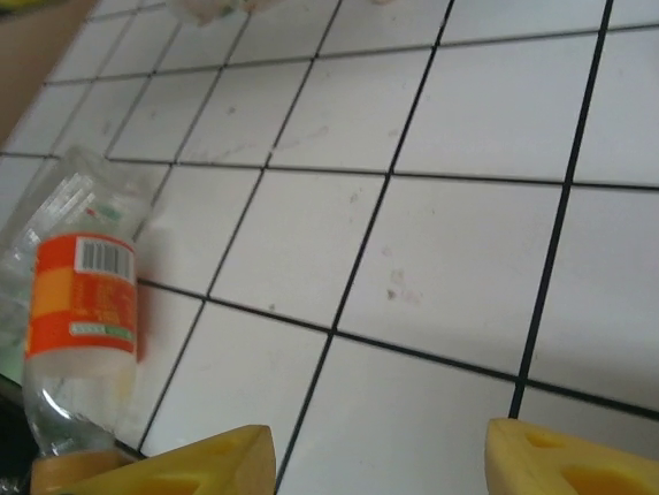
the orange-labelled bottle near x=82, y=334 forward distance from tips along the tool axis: 5.8in
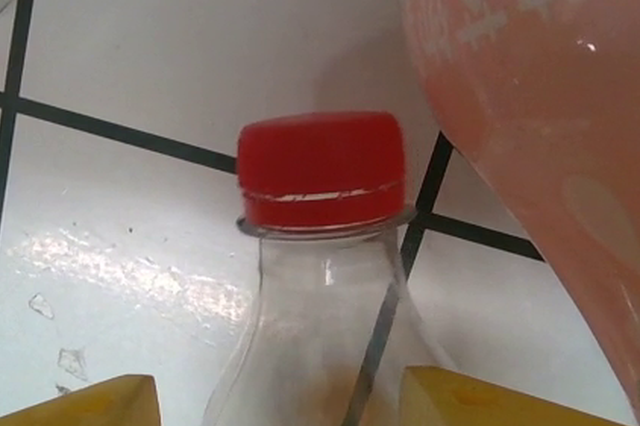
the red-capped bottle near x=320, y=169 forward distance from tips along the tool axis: 0.8in
